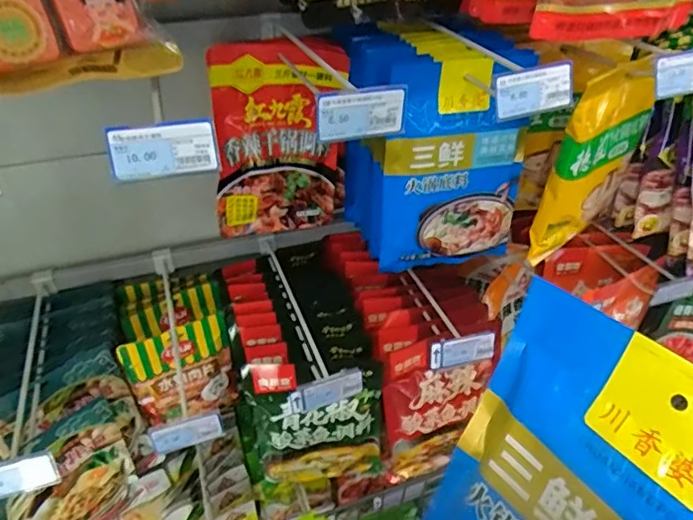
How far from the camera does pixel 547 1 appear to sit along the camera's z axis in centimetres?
51.3

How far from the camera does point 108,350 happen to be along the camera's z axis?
2.586ft

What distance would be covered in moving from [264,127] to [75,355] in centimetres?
43.0

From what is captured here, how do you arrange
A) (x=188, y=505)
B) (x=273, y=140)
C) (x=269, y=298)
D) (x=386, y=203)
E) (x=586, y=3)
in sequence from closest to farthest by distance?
1. (x=586, y=3)
2. (x=386, y=203)
3. (x=273, y=140)
4. (x=269, y=298)
5. (x=188, y=505)

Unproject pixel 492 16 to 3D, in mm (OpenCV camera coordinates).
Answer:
(166, -277, 607)

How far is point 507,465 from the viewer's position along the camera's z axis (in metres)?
0.325

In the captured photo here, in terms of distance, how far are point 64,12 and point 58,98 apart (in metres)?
0.375

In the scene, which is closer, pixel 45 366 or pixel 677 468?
pixel 677 468

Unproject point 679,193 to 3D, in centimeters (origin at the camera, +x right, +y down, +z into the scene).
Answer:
(44.7, -8.9, 71.5)

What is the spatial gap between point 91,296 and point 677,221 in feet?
2.928

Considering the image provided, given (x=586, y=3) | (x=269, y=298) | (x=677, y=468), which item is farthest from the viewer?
(x=269, y=298)

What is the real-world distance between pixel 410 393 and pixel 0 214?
716 mm

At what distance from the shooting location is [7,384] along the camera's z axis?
2.380ft

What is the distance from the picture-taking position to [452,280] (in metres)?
0.936

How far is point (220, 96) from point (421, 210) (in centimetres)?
29.9

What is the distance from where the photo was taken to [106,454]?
0.763 metres

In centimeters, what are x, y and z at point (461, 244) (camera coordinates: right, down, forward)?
(15.6, -2.1, 72.3)

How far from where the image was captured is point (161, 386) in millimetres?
844

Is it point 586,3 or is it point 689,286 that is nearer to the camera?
point 586,3

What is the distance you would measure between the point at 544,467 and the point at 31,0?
0.463 meters

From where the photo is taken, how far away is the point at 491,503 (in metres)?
0.331

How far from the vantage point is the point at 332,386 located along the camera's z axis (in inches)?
26.33
